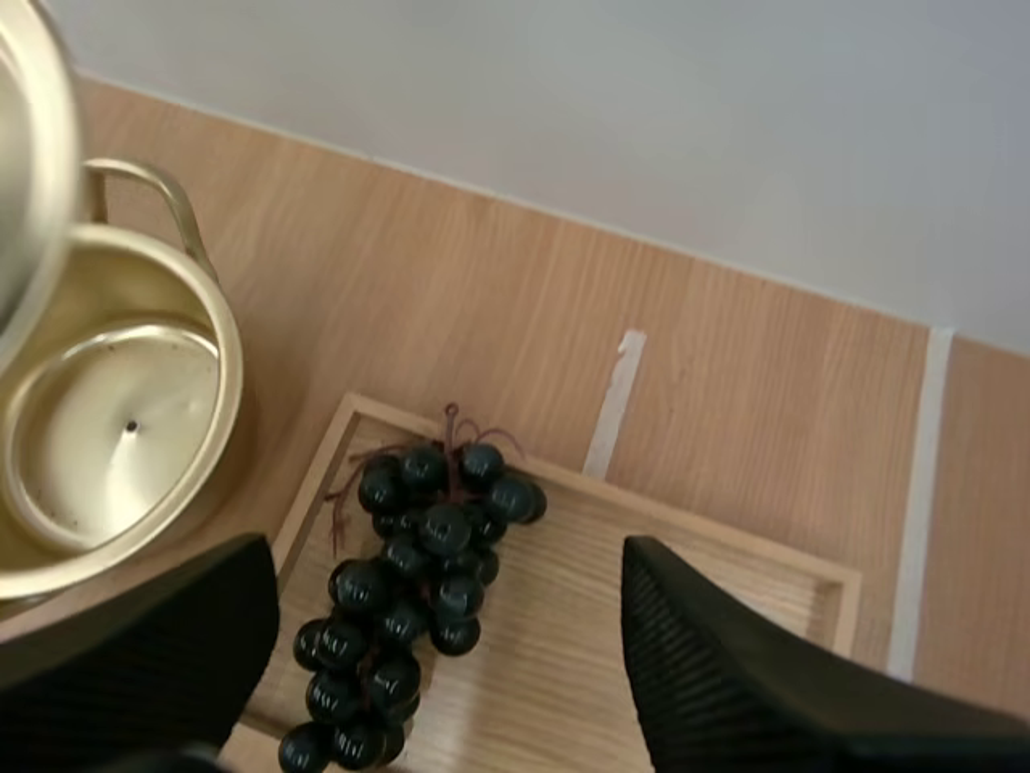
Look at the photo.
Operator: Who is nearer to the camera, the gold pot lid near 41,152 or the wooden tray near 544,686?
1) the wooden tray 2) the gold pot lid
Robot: 2
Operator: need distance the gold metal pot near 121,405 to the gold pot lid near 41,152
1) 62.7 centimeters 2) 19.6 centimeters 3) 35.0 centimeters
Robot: 2
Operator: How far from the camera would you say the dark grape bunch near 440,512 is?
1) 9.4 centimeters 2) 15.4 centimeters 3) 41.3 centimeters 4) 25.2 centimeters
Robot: 4
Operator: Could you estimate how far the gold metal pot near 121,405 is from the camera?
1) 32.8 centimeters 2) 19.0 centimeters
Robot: 1
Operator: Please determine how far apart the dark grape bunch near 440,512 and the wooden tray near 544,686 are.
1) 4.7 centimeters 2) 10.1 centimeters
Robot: 2
